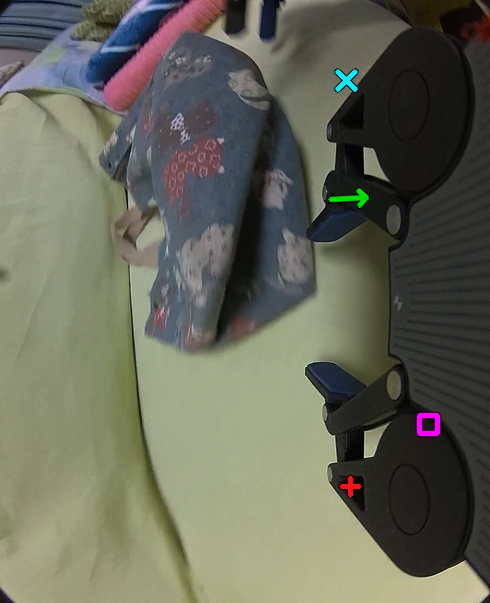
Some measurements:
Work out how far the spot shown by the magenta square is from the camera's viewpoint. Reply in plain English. The spot shown by the magenta square lies at roughly 2 inches from the camera.
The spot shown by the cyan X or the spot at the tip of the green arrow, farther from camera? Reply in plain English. Between the spot shown by the cyan X and the spot at the tip of the green arrow, the one lying at greater depth is the spot shown by the cyan X.
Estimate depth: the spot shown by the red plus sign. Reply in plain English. The distance between the camera and the spot shown by the red plus sign comes out to 3 inches.
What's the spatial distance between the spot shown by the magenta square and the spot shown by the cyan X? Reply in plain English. distance from the spot shown by the magenta square to the spot shown by the cyan X is roughly 9 inches
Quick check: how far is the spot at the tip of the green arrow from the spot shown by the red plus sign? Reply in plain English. The direct distance between the spot at the tip of the green arrow and the spot shown by the red plus sign works out to 4 inches.
